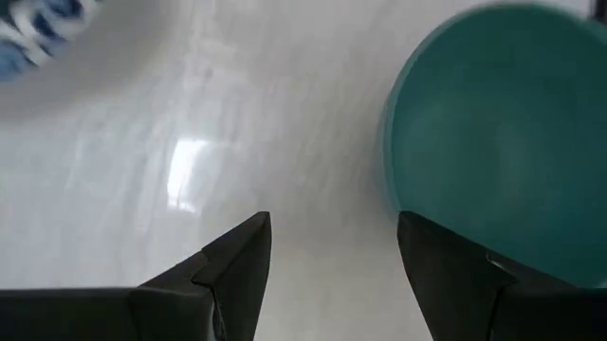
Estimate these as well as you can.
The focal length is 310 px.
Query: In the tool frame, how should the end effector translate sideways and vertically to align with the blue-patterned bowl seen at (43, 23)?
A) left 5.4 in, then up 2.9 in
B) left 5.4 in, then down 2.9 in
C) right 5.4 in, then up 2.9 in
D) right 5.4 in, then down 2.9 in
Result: A)
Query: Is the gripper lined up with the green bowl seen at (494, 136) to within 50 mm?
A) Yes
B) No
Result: B)
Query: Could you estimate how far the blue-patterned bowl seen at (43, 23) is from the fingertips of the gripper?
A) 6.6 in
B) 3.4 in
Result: A)
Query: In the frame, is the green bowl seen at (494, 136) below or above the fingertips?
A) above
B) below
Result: A)
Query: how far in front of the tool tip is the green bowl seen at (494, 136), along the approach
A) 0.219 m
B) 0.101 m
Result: B)
